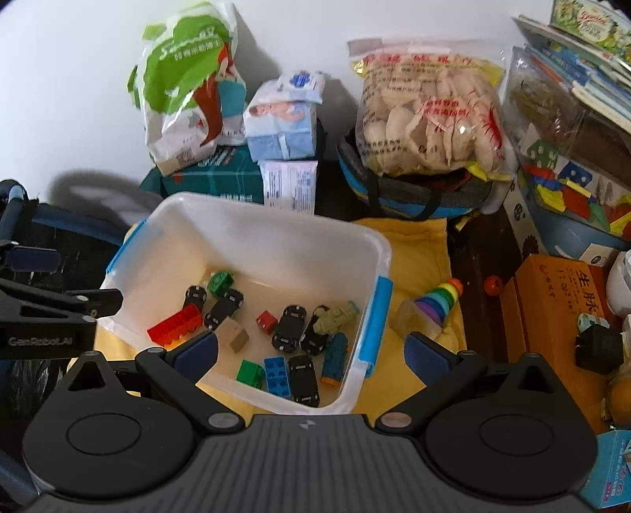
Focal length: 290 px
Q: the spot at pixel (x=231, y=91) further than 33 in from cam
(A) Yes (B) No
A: (B)
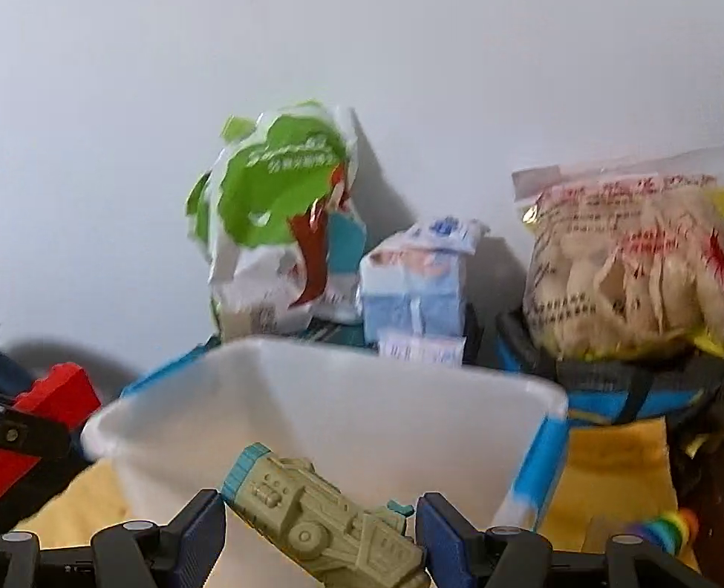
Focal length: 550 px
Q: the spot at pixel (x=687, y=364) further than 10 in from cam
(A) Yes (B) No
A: (A)
